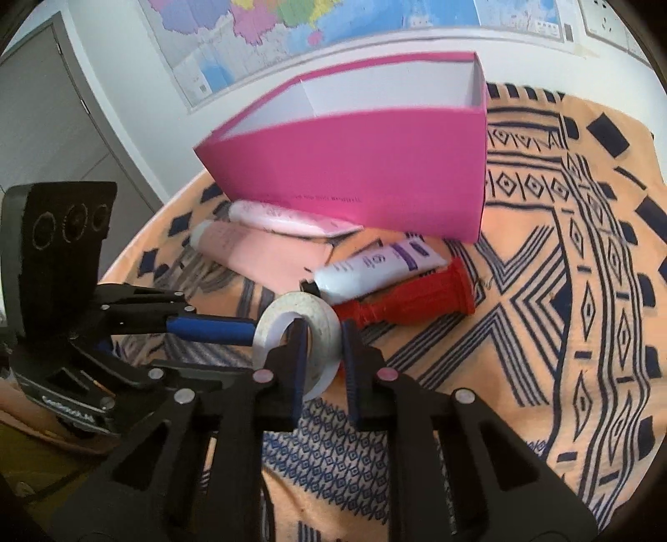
Question: Is a finger opening of 2in too small for the white tube at column 375, row 267?
[A] Yes
[B] No
Answer: [B]

Question: Which vertical direction in the image is the white tube at column 375, row 267 from the open pink box at column 367, row 166? Select up or down.
[A] down
[B] up
Answer: [A]

